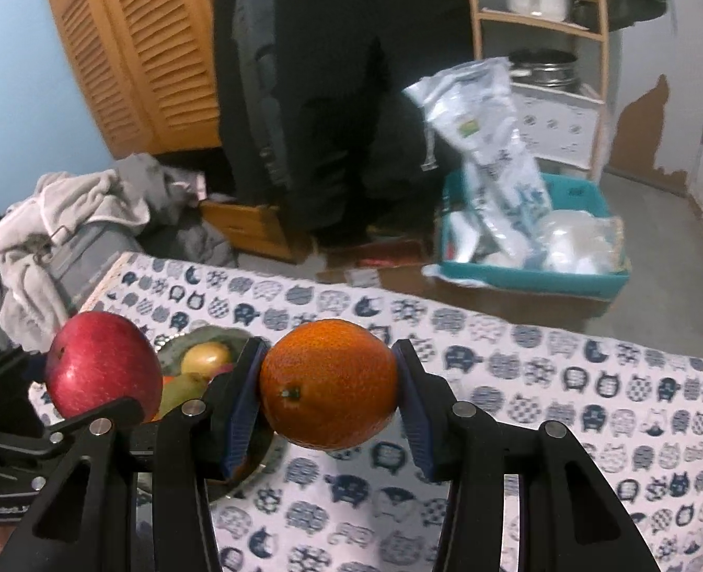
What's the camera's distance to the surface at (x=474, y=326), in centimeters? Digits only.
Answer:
36.7
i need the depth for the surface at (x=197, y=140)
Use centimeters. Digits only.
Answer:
73.8
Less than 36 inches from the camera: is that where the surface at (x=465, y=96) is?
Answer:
yes
